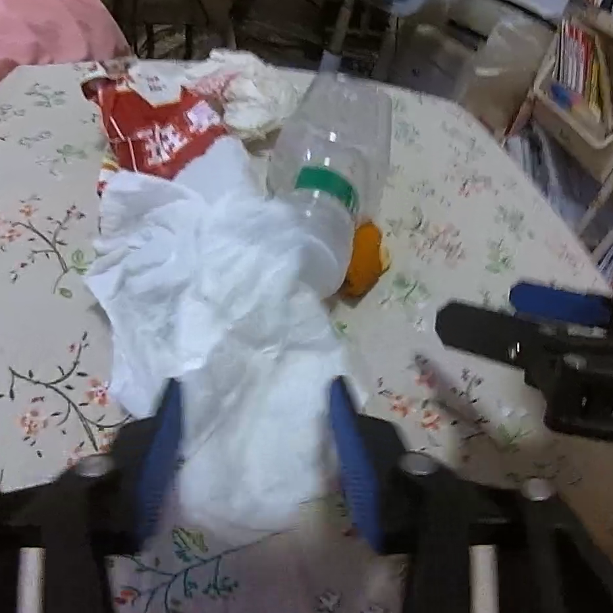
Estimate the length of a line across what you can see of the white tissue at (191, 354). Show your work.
Physical size ~ 8.1 cm
Opposite edges: (111, 385), (321, 304)
Apparent size = sqrt((321 - 111)**2 + (385 - 304)**2) = 225 px
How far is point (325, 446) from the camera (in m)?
0.133
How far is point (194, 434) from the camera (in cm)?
11.8
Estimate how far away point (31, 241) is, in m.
0.177
